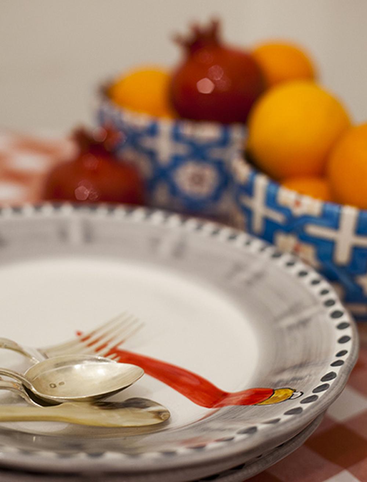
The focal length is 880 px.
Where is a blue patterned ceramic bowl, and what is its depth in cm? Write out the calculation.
Position in the image: (178, 158)
Opposite edges: (98, 111), (229, 190)
Size in the image = sqrt((229 - 98)^2 + (190 - 111)^2) = 153 px
Actual size: about 13.4 cm
Depth = focal length * actual size / size in the image = 880 * 13.4 / 153 = 77.1 cm
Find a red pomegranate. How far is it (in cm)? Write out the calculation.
Position in the image: (214, 79)
Opposite edges: (192, 27), (236, 121)
Size in the image = sqrt((236 - 192)^2 + (121 - 27)^2) = 104 px
Actual size: about 8.9 cm
Depth = focal length * actual size / size in the image = 880 * 8.9 / 104 = 75.3 cm
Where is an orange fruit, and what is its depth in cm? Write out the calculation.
Position in the image: (294, 129)
Opposite edges: (259, 167), (330, 94)
Size in the image = sqrt((330 - 259)^2 + (167 - 94)^2) = 102 px
Actual size: about 7.9 cm
Depth = focal length * actual size / size in the image = 880 * 7.9 / 102 = 68.2 cm
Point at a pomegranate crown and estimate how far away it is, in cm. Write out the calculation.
Position in the image: (97, 139)
Opposite edges: (72, 138), (123, 139)
Size in the image = sqrt((123 - 72)^2 + (139 - 138)^2) = 51 px
Actual size: about 4.3 cm
Depth = focal length * actual size / size in the image = 880 * 4.3 / 51 = 74.2 cm
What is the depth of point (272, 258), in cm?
63.3
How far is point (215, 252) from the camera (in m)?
0.656
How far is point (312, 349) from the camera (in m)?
0.547
